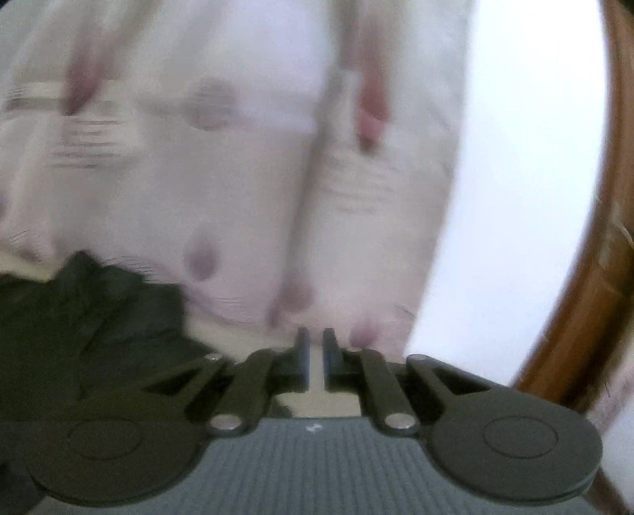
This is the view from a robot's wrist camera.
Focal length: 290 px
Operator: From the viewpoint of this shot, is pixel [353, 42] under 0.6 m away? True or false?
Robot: true
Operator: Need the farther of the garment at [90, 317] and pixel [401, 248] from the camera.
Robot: Pixel [401, 248] is farther.
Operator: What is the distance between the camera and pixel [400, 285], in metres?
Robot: Maybe 0.473 m.
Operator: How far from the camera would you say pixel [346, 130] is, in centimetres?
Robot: Its depth is about 33.8 cm.
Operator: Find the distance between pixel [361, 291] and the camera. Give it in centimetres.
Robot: Maybe 46.6 cm.
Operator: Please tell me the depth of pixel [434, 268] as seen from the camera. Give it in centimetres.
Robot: Pixel [434, 268] sits about 47.5 cm away.
